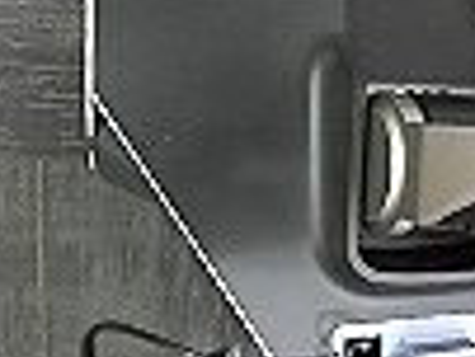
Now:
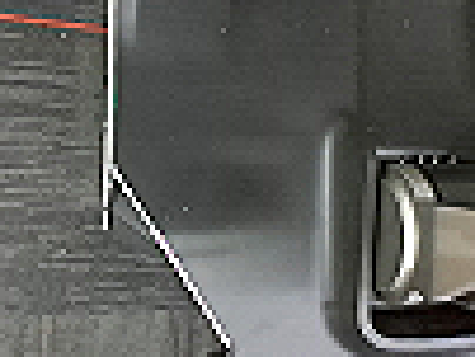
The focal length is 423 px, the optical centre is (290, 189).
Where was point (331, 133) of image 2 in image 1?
[320, 63]
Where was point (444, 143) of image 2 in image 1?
[440, 79]
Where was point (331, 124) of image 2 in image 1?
[319, 54]
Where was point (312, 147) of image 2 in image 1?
[300, 77]
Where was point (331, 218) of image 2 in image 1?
[320, 151]
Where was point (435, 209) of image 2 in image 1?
[422, 129]
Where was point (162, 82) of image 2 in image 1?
[143, 7]
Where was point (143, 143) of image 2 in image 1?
[125, 70]
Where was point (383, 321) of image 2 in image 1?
[374, 258]
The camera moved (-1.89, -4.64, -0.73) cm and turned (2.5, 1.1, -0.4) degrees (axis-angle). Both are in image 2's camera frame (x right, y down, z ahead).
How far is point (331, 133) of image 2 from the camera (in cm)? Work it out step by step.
Match in image 1: (320, 63)
Lens distortion: small
Corrected for the turn = (320, 63) rotated by (-2.5, -1.1, 0.4) degrees = (312, 83)
Shift in y = 83 - 133 = -50 px
Pixels from centre = 83 - 189 = -106 px
Depth = (focal length * move down - pixels from centre * move ahead) / shift = (423 * (-4.64) - (-106) * (-0.73)) / (-50) = (-1962.72 - 77.38) / (-50) = -2040.1 / (-50) = 40.8 cm
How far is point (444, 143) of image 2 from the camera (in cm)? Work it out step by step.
Match in image 1: (440, 79)
Lens distortion: small
Corrected for the turn = (440, 79) rotated by (-2.5, -1.1, 0.4) degrees = (430, 100)
Shift in y = 100 - 143 = -43 px
Pixels from centre = 100 - 189 = -89 px
Depth = (focal length * move down - pixels from centre * move ahead) / shift = (423 * (-4.64) - (-89) * (-0.73)) / (-43) = (-1962.72 - 64.97) / (-43) = -2027.69 / (-43) = 47.2 cm
